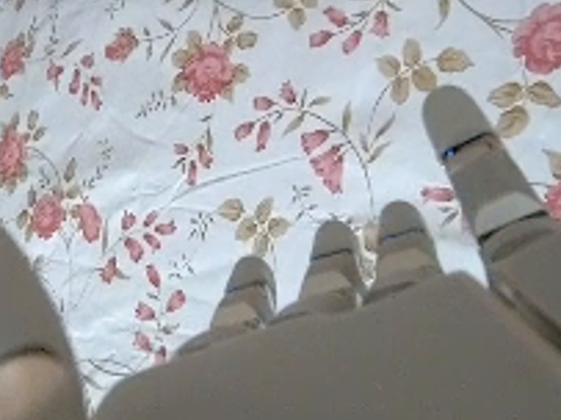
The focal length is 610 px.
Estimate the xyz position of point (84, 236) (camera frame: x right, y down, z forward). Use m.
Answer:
(-0.217, 0.027, 0.648)

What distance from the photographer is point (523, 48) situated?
50.8cm

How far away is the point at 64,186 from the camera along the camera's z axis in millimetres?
668

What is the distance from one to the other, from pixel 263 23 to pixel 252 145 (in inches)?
4.36

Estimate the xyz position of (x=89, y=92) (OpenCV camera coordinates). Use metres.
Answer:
(-0.221, -0.125, 0.674)

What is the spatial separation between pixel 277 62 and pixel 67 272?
30.6 centimetres

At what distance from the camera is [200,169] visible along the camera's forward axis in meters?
0.603

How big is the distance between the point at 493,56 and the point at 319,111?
0.138 meters

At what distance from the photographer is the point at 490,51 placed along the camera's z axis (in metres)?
0.517

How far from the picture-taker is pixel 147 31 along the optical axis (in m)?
0.652

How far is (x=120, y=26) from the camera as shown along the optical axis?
2.190 ft

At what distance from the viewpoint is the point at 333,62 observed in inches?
22.20

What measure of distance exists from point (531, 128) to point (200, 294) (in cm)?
29.7

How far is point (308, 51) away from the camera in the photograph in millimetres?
574

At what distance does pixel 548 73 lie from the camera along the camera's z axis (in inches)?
19.67

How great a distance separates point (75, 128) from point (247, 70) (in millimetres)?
219

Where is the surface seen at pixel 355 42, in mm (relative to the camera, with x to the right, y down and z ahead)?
(60, -135, 558)

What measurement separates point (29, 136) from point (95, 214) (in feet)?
0.482

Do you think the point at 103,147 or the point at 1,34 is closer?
the point at 103,147
